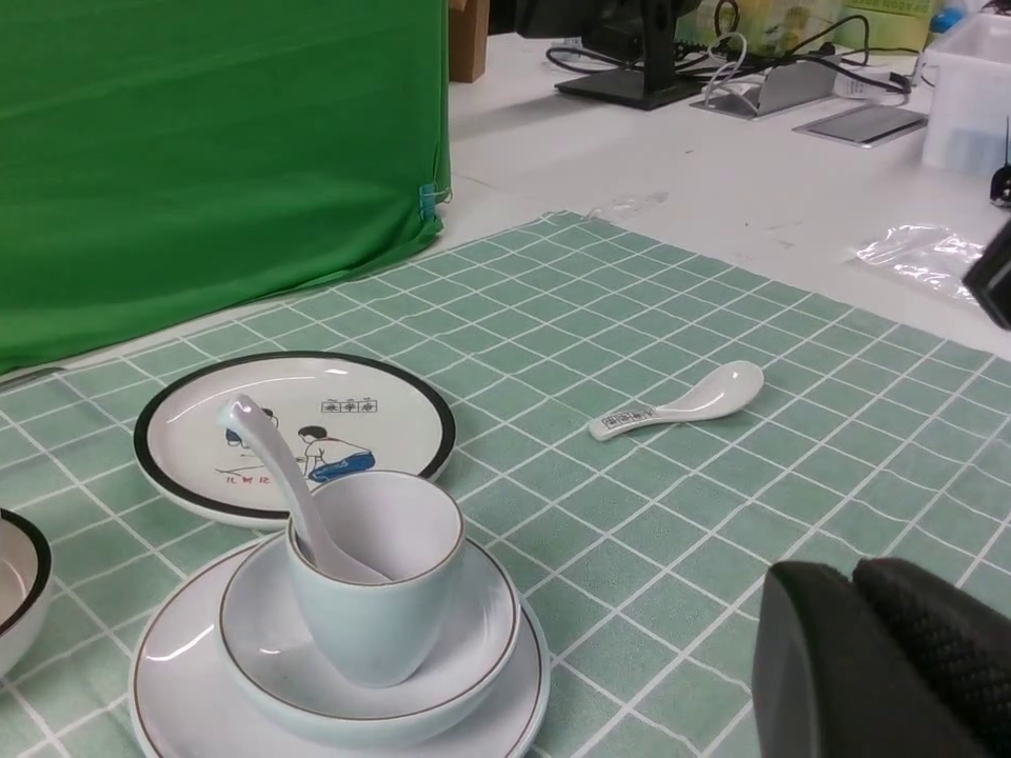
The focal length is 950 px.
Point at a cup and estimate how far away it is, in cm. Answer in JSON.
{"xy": [394, 522], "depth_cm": 42.2}
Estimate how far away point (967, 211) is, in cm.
113.7
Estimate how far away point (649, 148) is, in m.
1.287
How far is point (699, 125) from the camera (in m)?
1.415
